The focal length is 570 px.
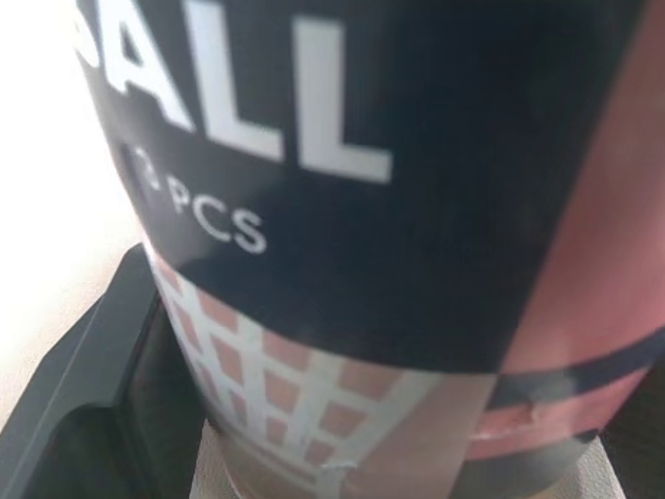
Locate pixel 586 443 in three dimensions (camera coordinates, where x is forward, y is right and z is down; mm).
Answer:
(64, 28, 22)

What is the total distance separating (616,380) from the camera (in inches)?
2.18

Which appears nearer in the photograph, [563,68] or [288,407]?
[563,68]

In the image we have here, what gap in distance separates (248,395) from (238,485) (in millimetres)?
24

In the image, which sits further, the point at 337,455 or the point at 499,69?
the point at 337,455

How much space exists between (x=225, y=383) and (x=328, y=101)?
33mm

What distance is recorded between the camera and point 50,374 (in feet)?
0.20

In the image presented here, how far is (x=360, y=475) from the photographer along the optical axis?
0.193ft

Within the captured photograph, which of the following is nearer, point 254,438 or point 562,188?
point 562,188

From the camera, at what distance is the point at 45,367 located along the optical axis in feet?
0.20

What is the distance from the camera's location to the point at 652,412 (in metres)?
0.07

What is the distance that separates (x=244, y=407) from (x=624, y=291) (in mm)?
39

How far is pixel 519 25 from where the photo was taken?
0.113 ft

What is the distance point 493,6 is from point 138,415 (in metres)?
0.05

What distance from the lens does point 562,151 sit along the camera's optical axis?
4.0 cm

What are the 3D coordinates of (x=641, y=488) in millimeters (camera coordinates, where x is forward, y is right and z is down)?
(68, 37, 28)

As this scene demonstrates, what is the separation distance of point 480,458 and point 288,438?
19 mm

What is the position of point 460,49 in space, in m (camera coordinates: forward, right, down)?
(0.036, 0.008, -0.013)

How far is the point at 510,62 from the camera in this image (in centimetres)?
3.6

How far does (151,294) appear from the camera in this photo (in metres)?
0.07
